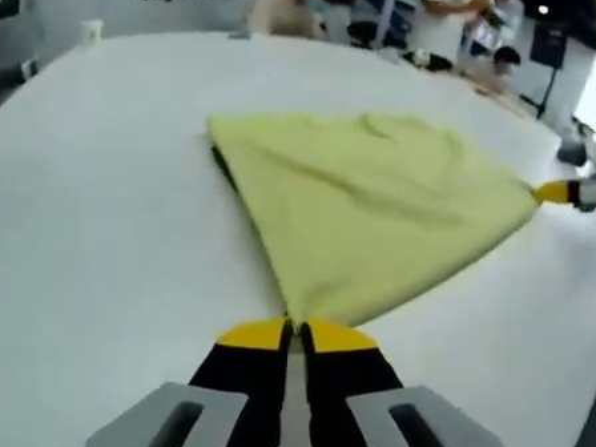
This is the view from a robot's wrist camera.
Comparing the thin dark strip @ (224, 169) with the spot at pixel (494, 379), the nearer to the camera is the spot at pixel (494, 379).
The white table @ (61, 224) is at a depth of 14.4 cm.
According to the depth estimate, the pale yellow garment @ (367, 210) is 20.1 cm from the camera.
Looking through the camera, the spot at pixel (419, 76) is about 82.4 cm away.
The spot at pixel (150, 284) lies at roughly 13.7 cm from the camera.
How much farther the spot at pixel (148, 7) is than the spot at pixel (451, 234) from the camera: 142.5 cm.
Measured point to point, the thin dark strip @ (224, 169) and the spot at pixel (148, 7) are 256.4 cm apart.
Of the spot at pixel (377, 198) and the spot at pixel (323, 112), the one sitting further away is the spot at pixel (323, 112).
